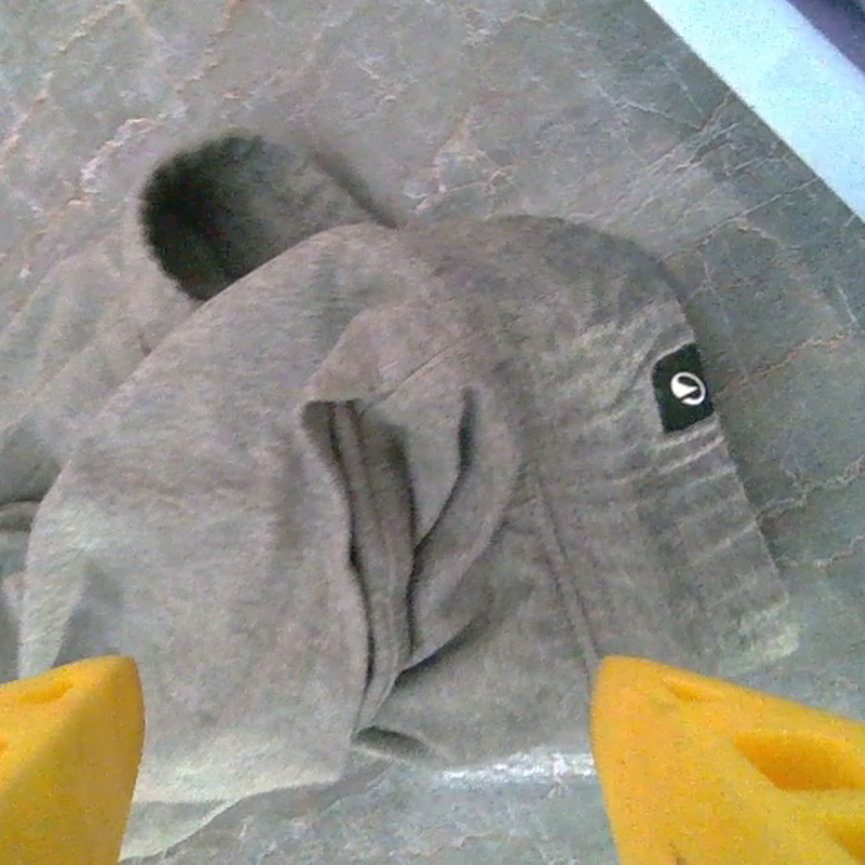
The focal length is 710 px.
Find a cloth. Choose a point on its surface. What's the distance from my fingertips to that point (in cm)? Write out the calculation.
Where the fingertips would meet: pixel (367, 690), depth: about 9.3 cm
Cloth: pixel (354, 476), depth: about 16.3 cm
Forward = object depth - fingertip depth = 16.3 - 9.3 = 7.0 cm
Right of the fingertips: about -0.3 cm
Down from the fingertips: about -2.3 cm
Total distance = sqrt(forward^2 + right^2 + down^2) = sqrt(7.0^2 + (-0.3)^2 + (-2.3)^2) = 7.4 cm
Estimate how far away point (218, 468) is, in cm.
17.8
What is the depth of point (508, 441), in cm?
15.7
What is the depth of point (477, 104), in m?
0.19
